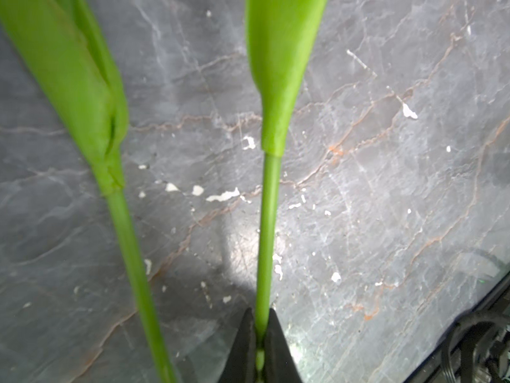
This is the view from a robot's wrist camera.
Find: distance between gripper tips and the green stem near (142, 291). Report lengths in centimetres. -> Around 5.0 cm.
